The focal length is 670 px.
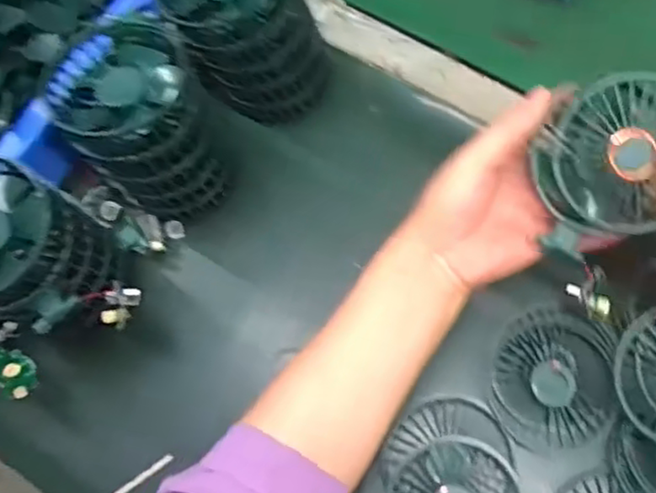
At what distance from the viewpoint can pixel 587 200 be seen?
394 mm

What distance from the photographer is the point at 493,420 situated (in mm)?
449

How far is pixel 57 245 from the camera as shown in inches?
16.84

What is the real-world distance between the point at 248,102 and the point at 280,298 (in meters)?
0.161

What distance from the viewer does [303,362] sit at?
16.10 inches

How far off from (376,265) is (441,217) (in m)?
0.049

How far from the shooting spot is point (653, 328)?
40.4 cm

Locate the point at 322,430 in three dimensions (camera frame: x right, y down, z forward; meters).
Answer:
(-0.003, 0.107, 0.393)

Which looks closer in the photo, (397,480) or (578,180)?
(578,180)

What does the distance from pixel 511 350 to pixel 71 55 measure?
36.1cm

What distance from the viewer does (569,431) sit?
0.434m

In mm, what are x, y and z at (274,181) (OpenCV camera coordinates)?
(-42, -51, 545)

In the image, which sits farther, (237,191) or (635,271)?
(237,191)

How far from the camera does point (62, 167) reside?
0.532 metres

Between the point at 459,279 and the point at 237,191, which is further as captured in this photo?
the point at 237,191

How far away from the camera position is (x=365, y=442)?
0.407 m

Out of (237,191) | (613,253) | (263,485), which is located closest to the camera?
(263,485)

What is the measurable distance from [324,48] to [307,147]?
77 mm

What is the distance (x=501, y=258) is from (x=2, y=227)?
304 millimetres

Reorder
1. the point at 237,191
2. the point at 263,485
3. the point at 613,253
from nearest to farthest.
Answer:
the point at 263,485 < the point at 613,253 < the point at 237,191

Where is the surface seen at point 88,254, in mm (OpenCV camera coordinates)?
(-156, 5, 460)

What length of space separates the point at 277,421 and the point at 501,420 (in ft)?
0.508

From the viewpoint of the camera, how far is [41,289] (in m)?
0.430
